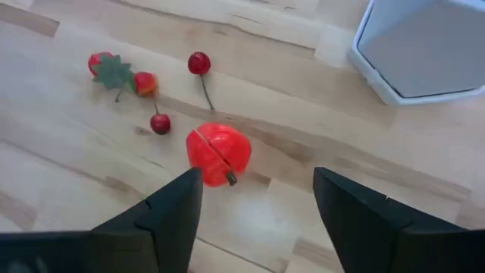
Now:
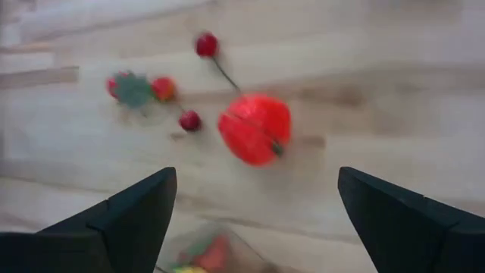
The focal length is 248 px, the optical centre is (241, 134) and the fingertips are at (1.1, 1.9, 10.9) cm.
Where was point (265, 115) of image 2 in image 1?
[231, 147]
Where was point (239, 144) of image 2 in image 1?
[200, 163]
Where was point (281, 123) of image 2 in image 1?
[241, 157]
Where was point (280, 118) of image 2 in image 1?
[242, 154]
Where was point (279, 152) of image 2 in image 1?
[232, 181]
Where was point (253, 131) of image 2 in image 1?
[216, 157]
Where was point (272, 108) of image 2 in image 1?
[238, 143]
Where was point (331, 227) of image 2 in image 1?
[255, 252]
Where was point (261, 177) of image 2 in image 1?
[207, 195]
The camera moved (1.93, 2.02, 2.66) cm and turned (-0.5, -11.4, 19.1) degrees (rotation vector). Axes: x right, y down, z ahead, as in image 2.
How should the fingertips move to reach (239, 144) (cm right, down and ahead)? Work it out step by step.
In image 1: (200, 163)
Lens distortion: small
Corrected for the turn = (200, 163) rotated by (0.5, 11.4, -19.1) degrees = (260, 164)
Disparity in x = 260 − 239 = 21 px
Pixels from centre = 260 − 241 = 19 px
Depth = (focal length × move right − pixels from centre × move ahead) ÷ disparity = (248 × 1.93 − 19 × 2.66) ÷ 21 = (478.64 − 50.54) ÷ 21 = 428.1 ÷ 21 = 20.4 cm
Right of the camera = (x − centre x) × depth ÷ focal length = (239 − 241) × 20.4 ÷ 248 = -0.2 cm
Down from the camera = (y − centre y) × depth ÷ focal length = (144 − 134) × 20.4 ÷ 248 = 0.8 cm
Offset = (right, down, depth) − fingertips = (-0.2, 0.8, 20.4) − (1.1, 1.9, 10.9) = (-1.3, -1.1, 9.5) cm
Between the fingers? no
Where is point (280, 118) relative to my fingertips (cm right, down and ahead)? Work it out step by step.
In image 1: (242, 154)
Lens distortion: small
Corrected for the turn = (242, 154) rotated by (0.5, 11.4, -19.1) degrees = (297, 143)
Disparity in y = 143 − 118 = 25 px
Pixels from centre = 143 − 134 = 9 px
Depth = (focal length × move down − pixels from centre × move ahead) ÷ disparity = (248 × 2.02 − 9 × 2.66) ÷ 25 = (500.96 − 23.94) ÷ 25 = 477.02 ÷ 25 = 19.1 cm
Right of the camera = (x − centre x) × depth ÷ focal length = (280 − 241) × 19.1 ÷ 248 = 3.0 cm
Down from the camera = (y − centre y) × depth ÷ focal length = (118 − 134) × 19.1 ÷ 248 = -1.2 cm
Offset = (right, down, depth) − fingertips = (3.0, -1.2, 19.1) − (1.1, 1.9, 10.9) = (1.9, -3.1, 8.2) cm
Between the fingers? no
